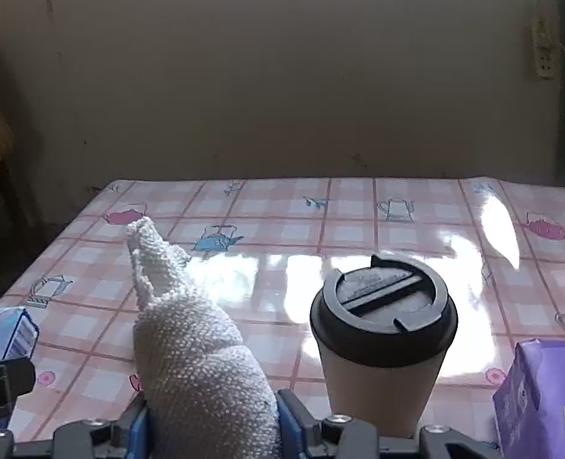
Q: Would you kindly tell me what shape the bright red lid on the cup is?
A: The lid is black, and it's round.
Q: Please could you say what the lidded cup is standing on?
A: A table with a checked covering
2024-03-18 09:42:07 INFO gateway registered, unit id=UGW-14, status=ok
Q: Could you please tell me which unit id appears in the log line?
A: The unit id in the log line is UGW-14.
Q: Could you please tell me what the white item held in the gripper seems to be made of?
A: Terry cloth fabric
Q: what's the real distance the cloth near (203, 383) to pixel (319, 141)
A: Somewhere around 1169 millimeters.
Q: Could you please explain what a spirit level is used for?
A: A spirit level is used to check whether a surface is perfectly horizontal or vertical.
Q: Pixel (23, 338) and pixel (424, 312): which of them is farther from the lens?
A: Pixel (424, 312) is farther.
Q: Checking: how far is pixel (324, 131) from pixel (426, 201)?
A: Close to 673 millimeters.
